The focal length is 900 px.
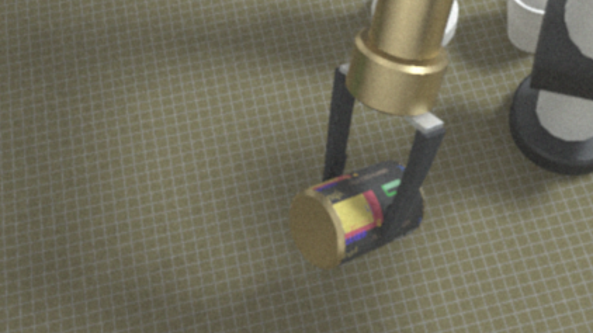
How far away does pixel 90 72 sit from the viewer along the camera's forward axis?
114.9 centimetres

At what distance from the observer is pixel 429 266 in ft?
3.274

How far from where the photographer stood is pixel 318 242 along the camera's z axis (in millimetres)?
800

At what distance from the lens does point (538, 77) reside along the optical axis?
0.904 m

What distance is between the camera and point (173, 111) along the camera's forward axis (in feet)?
3.653

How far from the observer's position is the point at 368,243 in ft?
2.629

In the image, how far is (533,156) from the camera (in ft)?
3.378

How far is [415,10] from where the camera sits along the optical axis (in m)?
0.680

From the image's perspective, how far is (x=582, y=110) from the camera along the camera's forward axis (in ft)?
3.131
